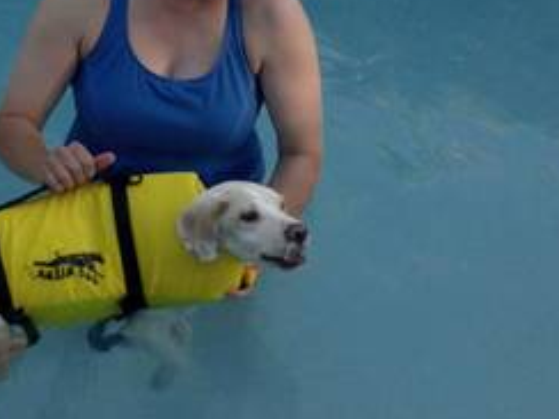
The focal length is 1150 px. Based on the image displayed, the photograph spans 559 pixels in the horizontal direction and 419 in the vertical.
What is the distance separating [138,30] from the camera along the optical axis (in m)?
3.10

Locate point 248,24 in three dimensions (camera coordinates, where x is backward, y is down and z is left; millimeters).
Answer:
(-3146, -506, 86)

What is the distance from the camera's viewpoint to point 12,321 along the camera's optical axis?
3.02 metres

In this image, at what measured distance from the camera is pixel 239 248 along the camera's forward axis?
9.80ft

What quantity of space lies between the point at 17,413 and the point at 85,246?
0.79m

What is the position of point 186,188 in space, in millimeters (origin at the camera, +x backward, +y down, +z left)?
(-3044, -55, 246)

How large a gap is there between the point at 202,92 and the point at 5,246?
0.68 meters

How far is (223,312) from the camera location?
3811 mm

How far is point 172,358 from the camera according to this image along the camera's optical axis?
3575 millimetres

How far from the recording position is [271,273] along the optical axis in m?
4.02

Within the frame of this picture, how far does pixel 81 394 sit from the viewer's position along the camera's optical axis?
3.56 metres

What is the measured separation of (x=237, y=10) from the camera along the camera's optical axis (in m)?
3.13

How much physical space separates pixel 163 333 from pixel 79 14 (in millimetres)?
1024

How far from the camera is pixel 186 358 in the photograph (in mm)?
3662

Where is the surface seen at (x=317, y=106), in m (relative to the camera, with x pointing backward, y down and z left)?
(-3.32, -0.29, -0.10)

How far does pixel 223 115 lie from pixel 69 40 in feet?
1.55

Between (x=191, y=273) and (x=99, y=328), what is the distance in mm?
542

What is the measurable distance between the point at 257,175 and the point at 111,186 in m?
0.63
